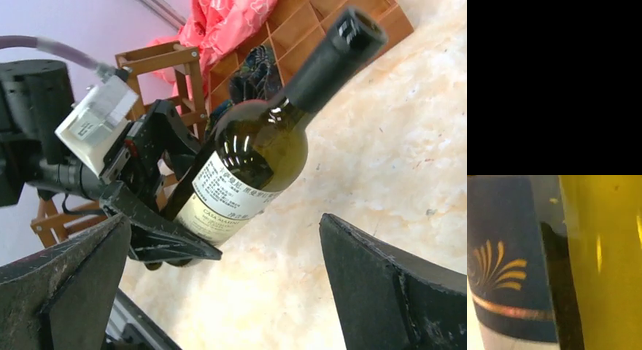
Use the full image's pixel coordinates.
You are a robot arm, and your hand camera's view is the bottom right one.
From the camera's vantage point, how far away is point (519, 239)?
7.5 cm

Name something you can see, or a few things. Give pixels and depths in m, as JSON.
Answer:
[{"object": "wine bottle", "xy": [599, 263], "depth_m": 0.071}]

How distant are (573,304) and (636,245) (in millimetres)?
16

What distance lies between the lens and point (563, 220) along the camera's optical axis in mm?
71

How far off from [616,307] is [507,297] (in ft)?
0.072

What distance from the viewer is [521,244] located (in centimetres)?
7.5

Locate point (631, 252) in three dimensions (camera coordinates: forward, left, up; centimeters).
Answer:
(7.0, -1.4, 0.2)

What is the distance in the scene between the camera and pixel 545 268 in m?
0.074

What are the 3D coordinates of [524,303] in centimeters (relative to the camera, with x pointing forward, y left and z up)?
(7.8, 0.6, -0.8)

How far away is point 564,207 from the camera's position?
70 mm

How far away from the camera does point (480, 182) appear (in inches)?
3.03

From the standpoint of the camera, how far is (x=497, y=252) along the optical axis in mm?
79

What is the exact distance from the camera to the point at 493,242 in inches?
3.11

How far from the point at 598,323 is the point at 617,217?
2.0 centimetres
